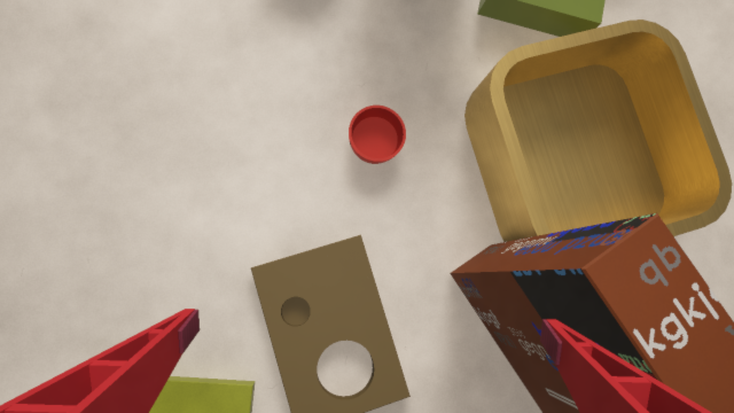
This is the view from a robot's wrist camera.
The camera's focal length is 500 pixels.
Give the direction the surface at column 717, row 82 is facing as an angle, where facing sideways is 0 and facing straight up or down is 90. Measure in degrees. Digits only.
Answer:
90
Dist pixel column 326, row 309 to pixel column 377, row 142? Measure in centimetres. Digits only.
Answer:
11
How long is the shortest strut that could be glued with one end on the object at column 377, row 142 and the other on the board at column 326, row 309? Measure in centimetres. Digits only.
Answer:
5
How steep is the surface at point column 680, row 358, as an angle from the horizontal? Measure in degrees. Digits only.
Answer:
0
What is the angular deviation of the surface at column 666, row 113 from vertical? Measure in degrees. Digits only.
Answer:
0
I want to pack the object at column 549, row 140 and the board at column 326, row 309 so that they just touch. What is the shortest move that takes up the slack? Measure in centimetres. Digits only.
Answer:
9
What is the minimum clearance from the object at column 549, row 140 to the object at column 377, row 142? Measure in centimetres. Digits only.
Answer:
5
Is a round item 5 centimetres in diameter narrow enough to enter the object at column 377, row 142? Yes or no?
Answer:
No
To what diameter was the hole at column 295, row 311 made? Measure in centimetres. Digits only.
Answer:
2
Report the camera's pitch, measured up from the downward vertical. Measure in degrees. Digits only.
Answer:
10
